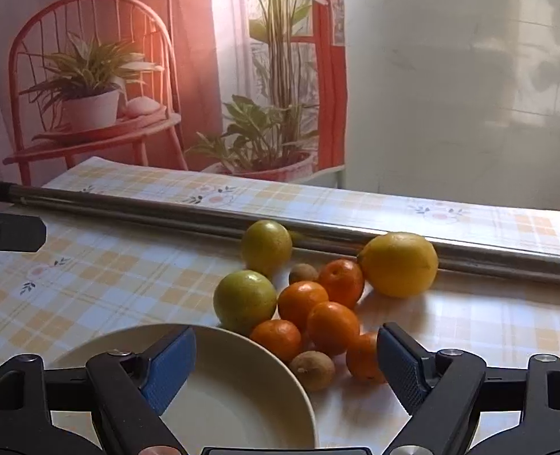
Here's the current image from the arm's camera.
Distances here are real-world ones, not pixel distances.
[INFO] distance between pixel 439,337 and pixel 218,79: 92.6 centimeters
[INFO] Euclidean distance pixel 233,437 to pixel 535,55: 140.1 centimeters
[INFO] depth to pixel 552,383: 7.9 centimeters
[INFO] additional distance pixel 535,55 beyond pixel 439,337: 81.5 centimeters
